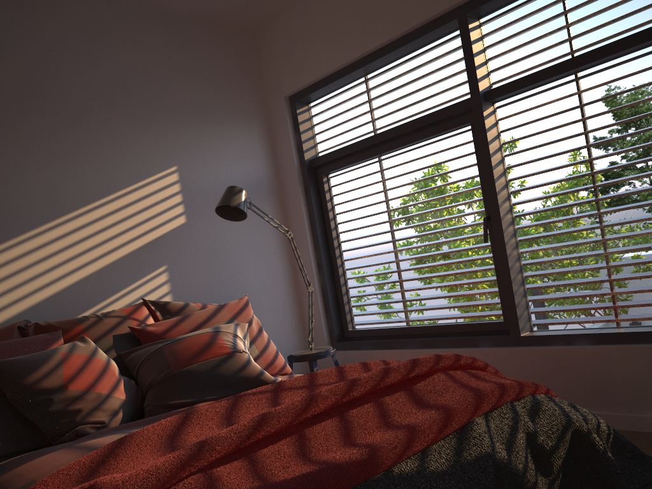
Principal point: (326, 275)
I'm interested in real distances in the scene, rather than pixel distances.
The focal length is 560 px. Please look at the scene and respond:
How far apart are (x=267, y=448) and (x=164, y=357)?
1.19 metres

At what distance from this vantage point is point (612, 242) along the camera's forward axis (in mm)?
2863

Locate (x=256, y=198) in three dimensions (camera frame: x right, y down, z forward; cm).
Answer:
(-51, -56, 416)

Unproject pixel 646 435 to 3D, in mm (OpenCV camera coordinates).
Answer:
(1500, 750, 2637)

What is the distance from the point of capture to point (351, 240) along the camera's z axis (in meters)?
4.14

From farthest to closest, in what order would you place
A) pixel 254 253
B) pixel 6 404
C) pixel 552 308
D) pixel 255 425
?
1. pixel 254 253
2. pixel 552 308
3. pixel 6 404
4. pixel 255 425

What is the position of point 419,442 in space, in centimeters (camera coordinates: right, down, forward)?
(28, 49, 166)

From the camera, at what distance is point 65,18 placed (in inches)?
131

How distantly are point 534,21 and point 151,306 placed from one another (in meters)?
2.63

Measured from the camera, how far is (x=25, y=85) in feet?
10.3

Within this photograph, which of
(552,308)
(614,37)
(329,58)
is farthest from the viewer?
(329,58)

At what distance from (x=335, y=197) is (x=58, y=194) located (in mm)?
1879

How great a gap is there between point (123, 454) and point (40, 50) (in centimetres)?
262

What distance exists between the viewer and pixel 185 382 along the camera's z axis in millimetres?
2481

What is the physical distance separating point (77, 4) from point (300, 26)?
4.76 ft

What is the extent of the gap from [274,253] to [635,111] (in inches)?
97.7

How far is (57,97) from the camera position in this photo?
3248 mm

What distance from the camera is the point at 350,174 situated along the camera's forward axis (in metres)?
4.06

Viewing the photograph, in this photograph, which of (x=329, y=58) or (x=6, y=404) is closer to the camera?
(x=6, y=404)

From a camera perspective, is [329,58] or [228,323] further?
[329,58]

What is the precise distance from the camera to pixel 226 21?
408cm

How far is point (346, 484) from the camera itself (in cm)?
144

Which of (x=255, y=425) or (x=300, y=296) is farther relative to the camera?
(x=300, y=296)
